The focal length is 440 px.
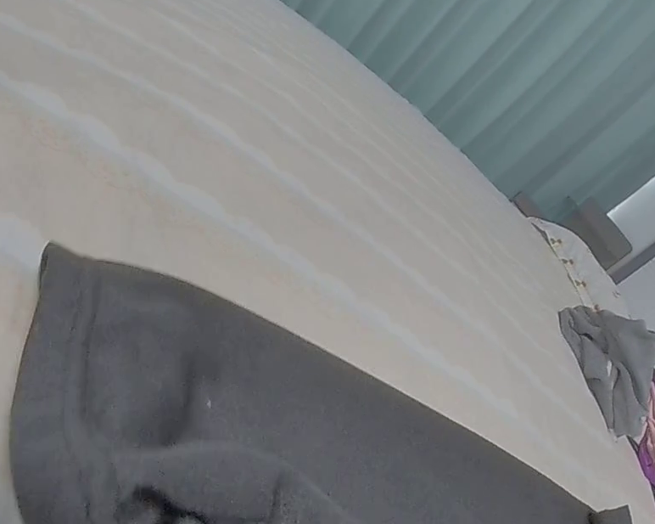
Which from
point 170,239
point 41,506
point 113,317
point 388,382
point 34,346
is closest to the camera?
point 41,506

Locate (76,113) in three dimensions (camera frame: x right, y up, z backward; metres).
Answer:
(-0.104, 0.070, -0.170)

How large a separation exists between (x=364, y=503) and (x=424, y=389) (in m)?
0.099

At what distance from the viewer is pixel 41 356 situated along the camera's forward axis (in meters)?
0.094

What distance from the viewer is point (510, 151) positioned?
1777 millimetres

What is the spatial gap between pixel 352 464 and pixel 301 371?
40 millimetres

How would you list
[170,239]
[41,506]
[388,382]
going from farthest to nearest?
1. [388,382]
2. [170,239]
3. [41,506]

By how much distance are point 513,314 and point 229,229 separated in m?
0.394

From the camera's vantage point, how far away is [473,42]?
1.497 meters

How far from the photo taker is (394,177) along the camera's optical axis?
478mm

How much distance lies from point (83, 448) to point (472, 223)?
0.627m

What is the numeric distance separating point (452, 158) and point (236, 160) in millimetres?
873

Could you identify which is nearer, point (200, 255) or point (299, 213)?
point (200, 255)

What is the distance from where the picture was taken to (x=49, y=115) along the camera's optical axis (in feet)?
0.513

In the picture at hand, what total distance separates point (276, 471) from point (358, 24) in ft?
5.138

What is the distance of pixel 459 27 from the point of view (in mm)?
1464

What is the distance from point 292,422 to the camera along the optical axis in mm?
147

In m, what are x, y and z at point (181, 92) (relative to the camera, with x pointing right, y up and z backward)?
(-0.084, 0.107, -0.258)

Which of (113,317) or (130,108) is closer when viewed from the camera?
(113,317)

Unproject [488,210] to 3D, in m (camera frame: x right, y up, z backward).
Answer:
(0.315, 0.103, -0.893)

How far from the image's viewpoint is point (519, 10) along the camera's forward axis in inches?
56.38

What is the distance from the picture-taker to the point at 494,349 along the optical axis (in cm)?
36.8
